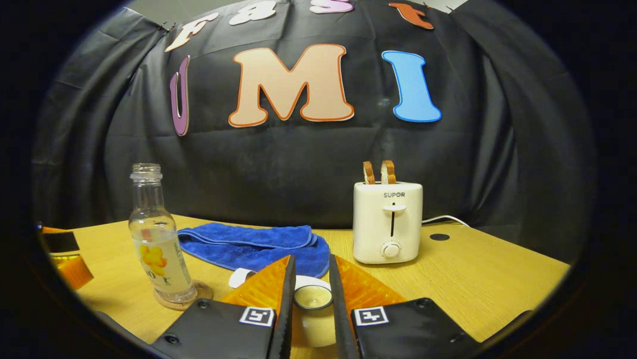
Depth comparison of the white toaster seen at <388, 221> and the blue towel seen at <251, 245>: the farther is the blue towel.
Depth comparison of pixel <250, 152> and the small lid seen at <313, 296>: the farther is pixel <250, 152>.
Depth comparison of pixel <415, 212> and pixel <225, 245>: the farther is pixel <225, 245>.
